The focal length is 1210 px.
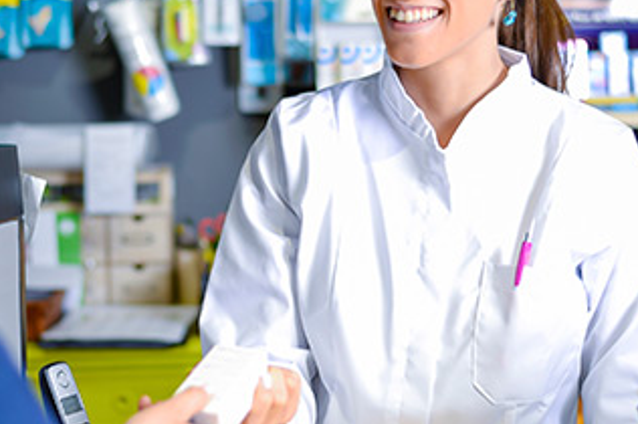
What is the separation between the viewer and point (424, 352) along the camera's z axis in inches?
69.8

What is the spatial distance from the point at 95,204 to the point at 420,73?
1.72 m

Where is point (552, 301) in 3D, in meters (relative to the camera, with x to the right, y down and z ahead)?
(0.33, 0.13, 1.77)

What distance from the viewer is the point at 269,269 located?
1824mm

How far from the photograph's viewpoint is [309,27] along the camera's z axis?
11.1ft

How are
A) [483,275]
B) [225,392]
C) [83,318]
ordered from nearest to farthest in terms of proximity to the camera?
1. [225,392]
2. [483,275]
3. [83,318]

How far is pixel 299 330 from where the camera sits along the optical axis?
1.85 meters

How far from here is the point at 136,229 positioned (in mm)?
3492

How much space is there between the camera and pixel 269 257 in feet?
6.01

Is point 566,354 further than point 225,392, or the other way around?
point 566,354

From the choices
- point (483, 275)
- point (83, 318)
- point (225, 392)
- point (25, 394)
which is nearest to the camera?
point (25, 394)

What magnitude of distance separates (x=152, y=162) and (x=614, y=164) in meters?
2.06

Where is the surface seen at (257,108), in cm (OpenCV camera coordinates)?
(-18, -31, 359)

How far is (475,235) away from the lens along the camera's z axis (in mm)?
1797

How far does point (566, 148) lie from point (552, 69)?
311 millimetres

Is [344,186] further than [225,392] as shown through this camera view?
Yes

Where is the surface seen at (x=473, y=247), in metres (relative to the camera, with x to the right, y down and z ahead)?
(0.22, 0.05, 1.79)

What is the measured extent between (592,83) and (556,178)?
1.56 metres

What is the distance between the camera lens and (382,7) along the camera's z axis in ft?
6.17

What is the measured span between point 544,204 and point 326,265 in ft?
1.08

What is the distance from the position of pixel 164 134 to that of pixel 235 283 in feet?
6.19

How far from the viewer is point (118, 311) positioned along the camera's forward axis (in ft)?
11.3
